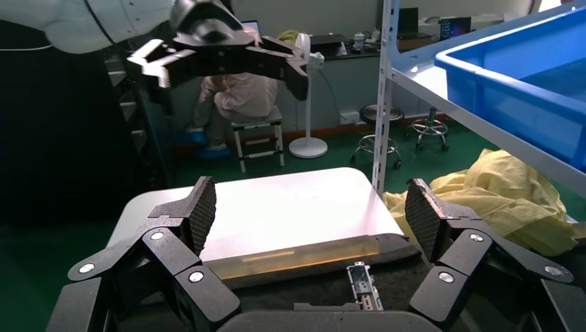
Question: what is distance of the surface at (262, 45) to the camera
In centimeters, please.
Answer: 30.8

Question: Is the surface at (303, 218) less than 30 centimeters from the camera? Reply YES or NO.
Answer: NO

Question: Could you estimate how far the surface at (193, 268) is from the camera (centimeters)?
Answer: 8.5

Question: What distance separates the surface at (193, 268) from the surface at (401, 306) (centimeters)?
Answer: 42.6

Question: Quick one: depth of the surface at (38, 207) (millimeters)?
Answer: 1893

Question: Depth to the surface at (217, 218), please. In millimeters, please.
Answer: 646

